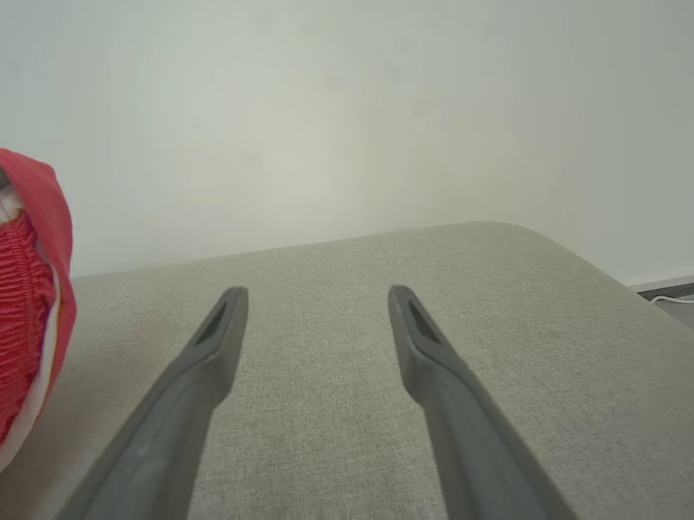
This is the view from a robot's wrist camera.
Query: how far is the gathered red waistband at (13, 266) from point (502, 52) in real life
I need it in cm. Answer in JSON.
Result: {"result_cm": 59.0}
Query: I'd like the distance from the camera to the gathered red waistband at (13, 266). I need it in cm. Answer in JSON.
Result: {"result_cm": 12.9}
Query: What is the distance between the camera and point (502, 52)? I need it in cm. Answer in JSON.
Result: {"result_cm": 50.1}
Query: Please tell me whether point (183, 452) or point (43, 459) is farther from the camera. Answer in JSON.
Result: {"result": "point (43, 459)"}
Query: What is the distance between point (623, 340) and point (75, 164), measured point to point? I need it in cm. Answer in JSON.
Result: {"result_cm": 65.7}
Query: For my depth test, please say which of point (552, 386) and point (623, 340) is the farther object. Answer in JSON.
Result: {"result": "point (623, 340)"}
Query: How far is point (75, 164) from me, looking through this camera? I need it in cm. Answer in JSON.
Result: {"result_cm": 47.6}
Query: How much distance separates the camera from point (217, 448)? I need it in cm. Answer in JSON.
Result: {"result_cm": 19.8}
